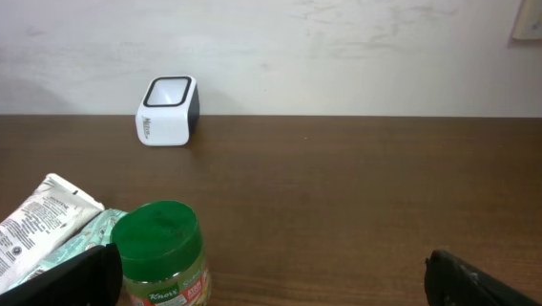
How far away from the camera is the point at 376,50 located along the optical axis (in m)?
0.554

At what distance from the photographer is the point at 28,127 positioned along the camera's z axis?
62.5 cm

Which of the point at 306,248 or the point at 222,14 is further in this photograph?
the point at 222,14

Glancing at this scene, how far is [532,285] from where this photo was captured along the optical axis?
277 mm

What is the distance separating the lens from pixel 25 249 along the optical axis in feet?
0.985

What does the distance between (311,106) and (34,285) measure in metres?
0.582

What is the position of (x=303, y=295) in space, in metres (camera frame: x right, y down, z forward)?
(0.029, 0.126, 0.274)

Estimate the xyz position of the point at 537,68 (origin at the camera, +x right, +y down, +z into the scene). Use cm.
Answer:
(46.4, -14.7, 54.2)

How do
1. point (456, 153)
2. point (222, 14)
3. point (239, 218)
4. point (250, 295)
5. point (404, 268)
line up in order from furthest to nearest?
point (222, 14) > point (456, 153) > point (239, 218) > point (404, 268) > point (250, 295)

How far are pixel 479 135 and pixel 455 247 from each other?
0.969ft

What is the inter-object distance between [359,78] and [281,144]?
0.203m

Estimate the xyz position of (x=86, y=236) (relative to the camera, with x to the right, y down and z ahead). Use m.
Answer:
(-0.183, 0.083, 0.301)

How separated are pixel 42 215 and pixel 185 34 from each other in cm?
39.1

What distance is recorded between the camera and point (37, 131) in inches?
23.97

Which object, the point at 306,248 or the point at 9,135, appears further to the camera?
the point at 9,135

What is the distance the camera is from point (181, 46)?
586 millimetres

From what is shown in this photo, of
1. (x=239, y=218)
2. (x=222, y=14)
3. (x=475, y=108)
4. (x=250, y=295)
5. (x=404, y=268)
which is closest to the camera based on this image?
(x=250, y=295)

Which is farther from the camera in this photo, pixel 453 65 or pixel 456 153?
pixel 453 65

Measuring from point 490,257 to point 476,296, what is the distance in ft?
0.962

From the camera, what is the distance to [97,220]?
0.315 meters

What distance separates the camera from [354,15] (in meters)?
0.529

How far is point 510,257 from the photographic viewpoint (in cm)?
30.4

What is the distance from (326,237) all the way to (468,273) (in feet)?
0.870
